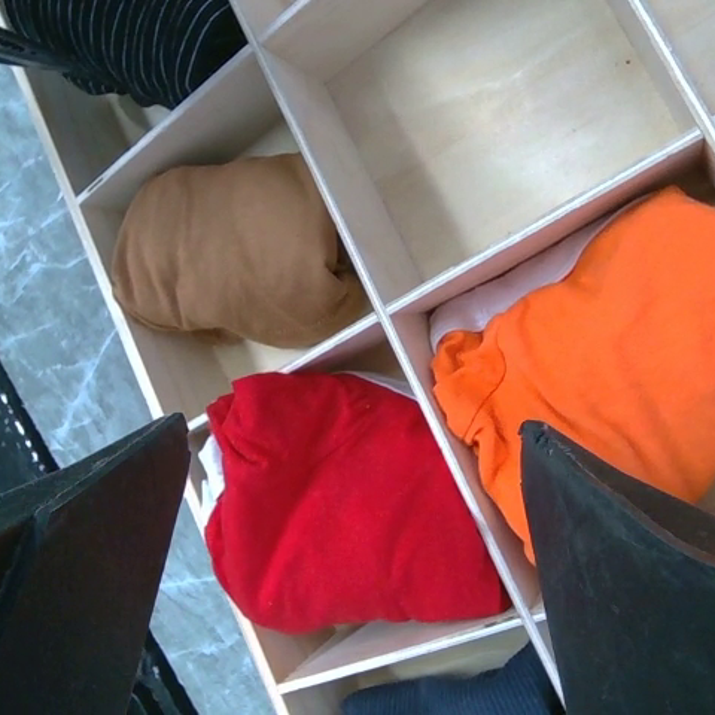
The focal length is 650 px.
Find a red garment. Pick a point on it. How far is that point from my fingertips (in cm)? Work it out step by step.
Where the fingertips would meet: at (348, 436), depth ≈ 14.9 cm
Red garment: at (341, 536), depth ≈ 22.2 cm
Ahead = object depth − fingertip depth = 22.2 − 14.9 = 7.3 cm
Right of the fingertips ≈ -0.5 cm
Down from the fingertips ≈ 4.4 cm
Straight-line distance = √(ahead² + right² + down²) = √(7.3² + (-0.5)² + 4.4²) = 8.5 cm
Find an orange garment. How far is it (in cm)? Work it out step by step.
Location: (644, 353)
Opposite edges: (560, 280), (704, 491)
Size in pixels = √((704 − 560)² + (491 − 280)²) = 255 px
Actual size ≈ 7.8 cm
Distance from the camera = focal length × actual size / size in pixels = 650 × 7.8 / 255 = 19.9 cm
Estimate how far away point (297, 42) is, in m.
0.239
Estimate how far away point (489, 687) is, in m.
0.222
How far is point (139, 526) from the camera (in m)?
0.119
